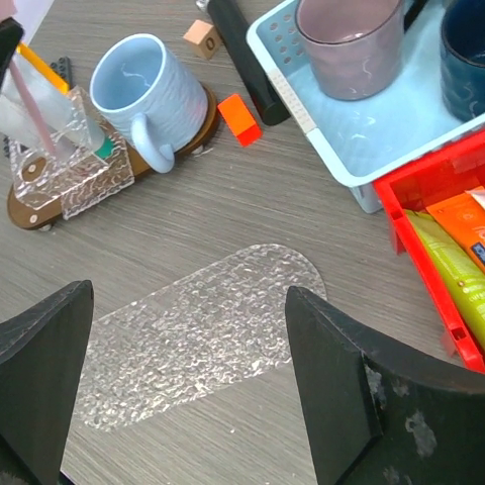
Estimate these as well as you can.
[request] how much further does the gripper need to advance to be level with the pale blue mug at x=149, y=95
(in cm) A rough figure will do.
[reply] Around 29 cm
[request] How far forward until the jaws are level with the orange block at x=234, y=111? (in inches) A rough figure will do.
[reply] Around 13 in
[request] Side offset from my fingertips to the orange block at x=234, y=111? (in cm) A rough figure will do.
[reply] Right 5 cm
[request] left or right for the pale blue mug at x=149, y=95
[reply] Left
